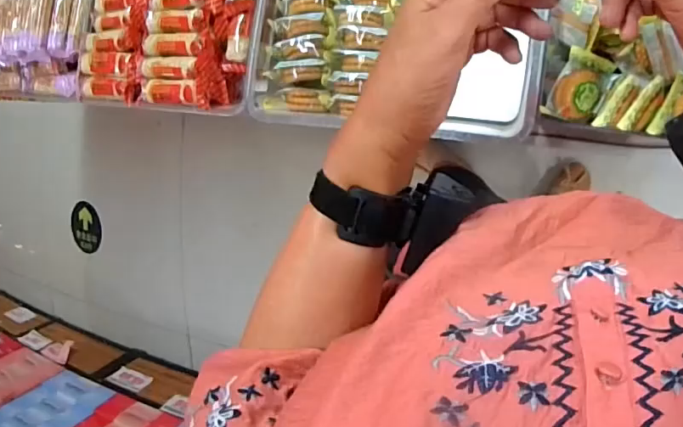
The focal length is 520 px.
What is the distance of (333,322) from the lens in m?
0.34

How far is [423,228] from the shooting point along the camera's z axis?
1.144 feet

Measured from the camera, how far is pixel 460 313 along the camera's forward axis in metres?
0.27

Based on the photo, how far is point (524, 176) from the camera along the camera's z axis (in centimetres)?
119.2

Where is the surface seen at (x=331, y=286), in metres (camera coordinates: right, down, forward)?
(-0.007, 0.047, 0.338)

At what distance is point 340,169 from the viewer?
0.33 meters

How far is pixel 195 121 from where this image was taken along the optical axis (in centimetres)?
158.7

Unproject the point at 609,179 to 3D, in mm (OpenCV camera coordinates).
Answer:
(666, -84, 1186)

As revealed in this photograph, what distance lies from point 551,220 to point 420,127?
114 mm

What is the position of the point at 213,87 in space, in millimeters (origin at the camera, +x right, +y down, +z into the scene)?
(-150, -137, 569)

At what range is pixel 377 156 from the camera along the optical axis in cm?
32.0

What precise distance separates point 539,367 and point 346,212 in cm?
16.2

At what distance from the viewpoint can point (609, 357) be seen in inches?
7.65

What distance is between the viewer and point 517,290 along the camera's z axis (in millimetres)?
283
